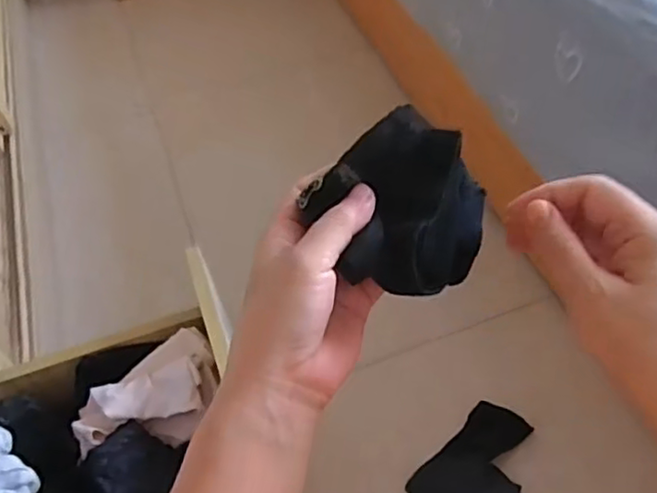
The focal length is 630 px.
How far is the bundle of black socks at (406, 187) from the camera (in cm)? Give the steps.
Edge pixels: (402, 105), (400, 296)
Actual size ≈ 10.0 cm
Apparent size = sqrt((402 - 400)^2 + (296 - 105)^2) = 191 px
Distance from the camera = focal length * actual size / apparent size = 630 * 10.0 / 191 = 33.0 cm
